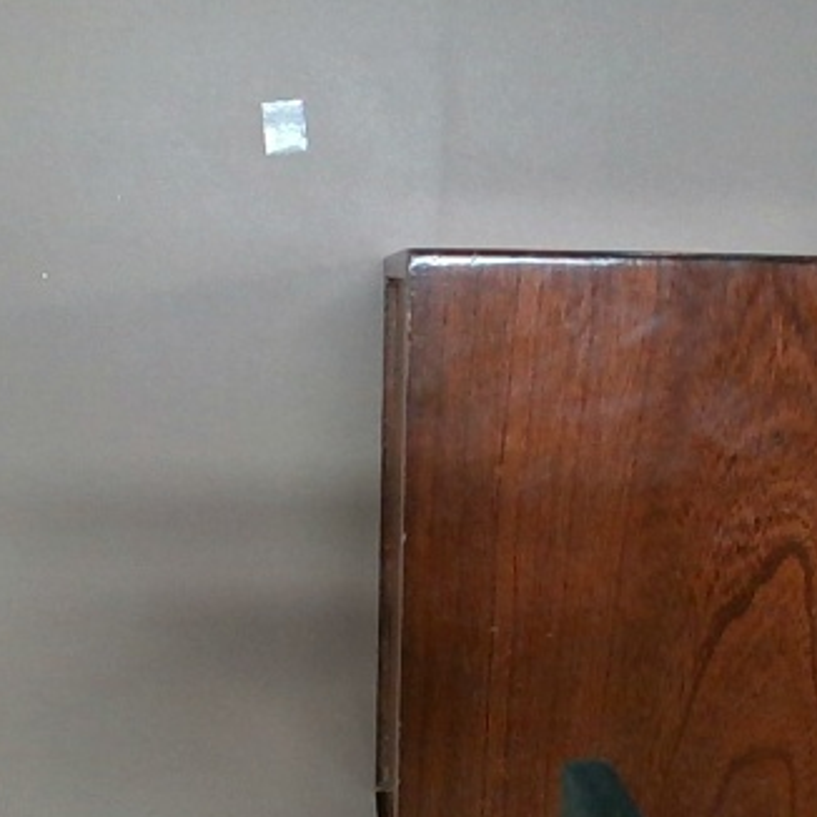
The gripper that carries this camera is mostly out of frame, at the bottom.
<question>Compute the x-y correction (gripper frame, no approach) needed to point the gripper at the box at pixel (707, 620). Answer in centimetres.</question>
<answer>To center the box at pixel (707, 620) on the tool axis, the gripper moves 15.9 cm right and 3.6 cm down.</answer>
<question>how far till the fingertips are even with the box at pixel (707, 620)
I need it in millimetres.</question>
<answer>226 mm or so.</answer>
